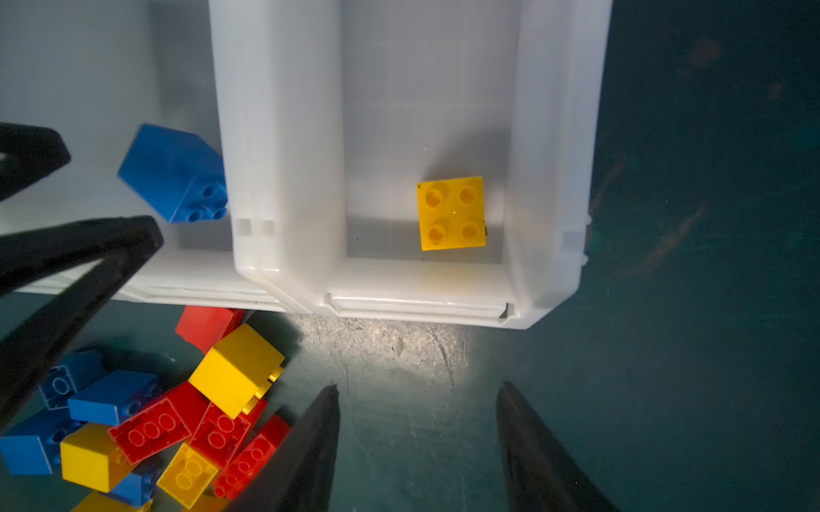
**To reach the red lego located at <166, 422>, how far do I go left or right, up or down, forward or back? A rough figure will do.**
left by 18 cm / down by 12 cm / forward by 7 cm

**To reach the yellow lego located at <451, 199>, how far do I go left or right, up or down, forward or back? A rough figure will do.**
right by 2 cm / up by 4 cm / forward by 7 cm

**To reach the blue lego located at <172, 169>, how far do I go left or right, up or down, forward or back? A rough figure will do.**
left by 12 cm / up by 5 cm / forward by 9 cm

